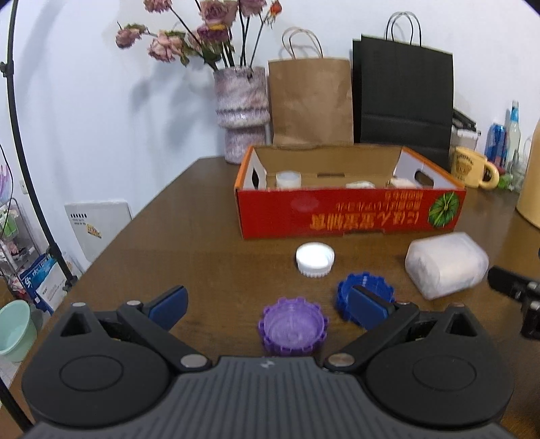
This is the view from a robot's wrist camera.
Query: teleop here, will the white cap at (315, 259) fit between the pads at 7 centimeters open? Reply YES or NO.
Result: YES.
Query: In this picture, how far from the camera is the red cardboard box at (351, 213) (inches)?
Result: 11.6 inches.
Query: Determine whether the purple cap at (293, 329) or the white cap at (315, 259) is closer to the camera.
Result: The purple cap, I think.
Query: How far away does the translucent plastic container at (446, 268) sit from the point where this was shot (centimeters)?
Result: Around 19.4 centimeters.
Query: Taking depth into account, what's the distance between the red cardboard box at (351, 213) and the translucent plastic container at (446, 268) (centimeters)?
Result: Just about 13.4 centimeters.
